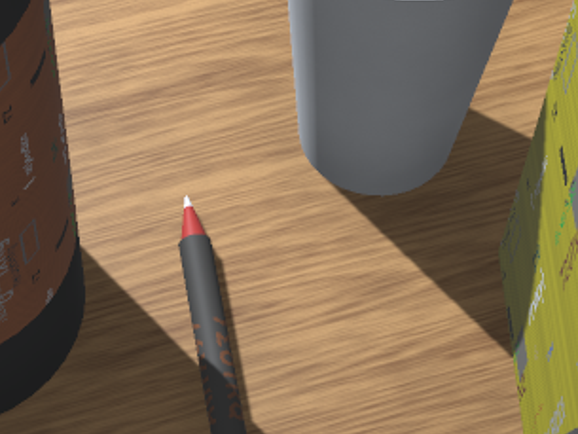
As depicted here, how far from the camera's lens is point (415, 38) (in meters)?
0.441

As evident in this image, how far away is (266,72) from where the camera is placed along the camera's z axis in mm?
545

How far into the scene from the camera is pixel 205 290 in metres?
0.489

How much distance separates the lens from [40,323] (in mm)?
453

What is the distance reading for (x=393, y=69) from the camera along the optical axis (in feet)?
1.492

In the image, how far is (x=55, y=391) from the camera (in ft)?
1.575
